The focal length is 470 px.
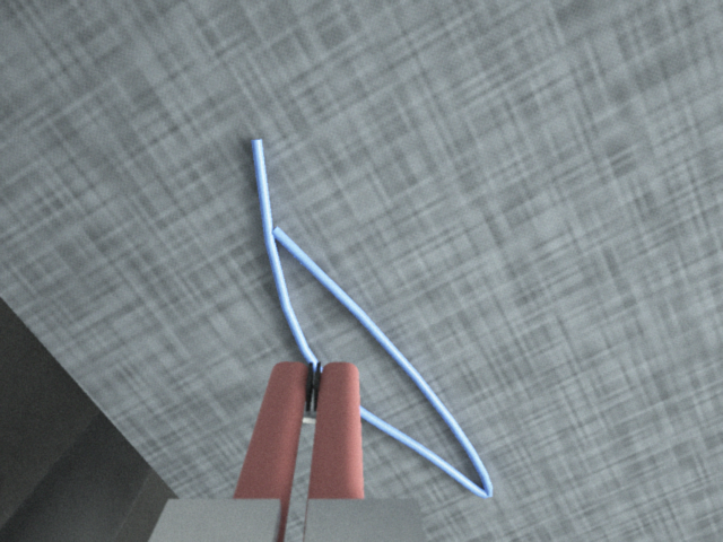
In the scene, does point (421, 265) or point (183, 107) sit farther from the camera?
point (421, 265)

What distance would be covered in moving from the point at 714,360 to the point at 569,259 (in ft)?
0.450

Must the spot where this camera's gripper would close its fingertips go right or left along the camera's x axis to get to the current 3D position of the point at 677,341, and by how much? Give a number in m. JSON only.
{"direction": "right", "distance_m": 0.234}

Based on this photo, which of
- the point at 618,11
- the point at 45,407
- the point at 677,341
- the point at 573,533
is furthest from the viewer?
the point at 45,407

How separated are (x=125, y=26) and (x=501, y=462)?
0.374 m

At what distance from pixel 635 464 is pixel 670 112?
0.840 feet

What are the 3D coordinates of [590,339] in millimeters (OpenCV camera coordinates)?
(157, 47, 319)

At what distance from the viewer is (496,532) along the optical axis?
37.4 cm

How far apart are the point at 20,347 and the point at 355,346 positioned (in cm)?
59.3

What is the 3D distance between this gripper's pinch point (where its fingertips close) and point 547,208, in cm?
19.8

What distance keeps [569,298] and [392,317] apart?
0.388 feet

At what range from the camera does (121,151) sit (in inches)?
10.67

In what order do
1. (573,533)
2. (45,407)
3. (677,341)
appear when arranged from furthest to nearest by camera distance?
(45,407), (573,533), (677,341)

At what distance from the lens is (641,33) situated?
258mm

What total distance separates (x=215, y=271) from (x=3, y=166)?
0.437 feet

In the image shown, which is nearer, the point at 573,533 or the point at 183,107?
the point at 183,107

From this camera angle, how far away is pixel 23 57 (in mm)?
254

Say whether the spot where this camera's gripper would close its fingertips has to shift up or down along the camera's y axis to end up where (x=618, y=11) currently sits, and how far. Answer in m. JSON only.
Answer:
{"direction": "up", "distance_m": 0.177}

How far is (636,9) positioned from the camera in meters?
0.254

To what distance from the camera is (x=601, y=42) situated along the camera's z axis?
0.259 meters

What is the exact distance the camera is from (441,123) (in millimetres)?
271

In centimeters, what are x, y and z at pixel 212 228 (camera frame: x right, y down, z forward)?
(-9.2, -2.6, 28.7)

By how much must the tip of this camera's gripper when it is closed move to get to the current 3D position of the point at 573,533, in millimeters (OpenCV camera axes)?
(187, 177, 215)

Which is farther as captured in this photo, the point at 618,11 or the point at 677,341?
the point at 677,341

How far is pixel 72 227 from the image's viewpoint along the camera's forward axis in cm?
28.5

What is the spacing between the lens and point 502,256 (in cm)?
29.8

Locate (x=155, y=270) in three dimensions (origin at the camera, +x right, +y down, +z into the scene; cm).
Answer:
(-13.1, 0.0, 29.5)
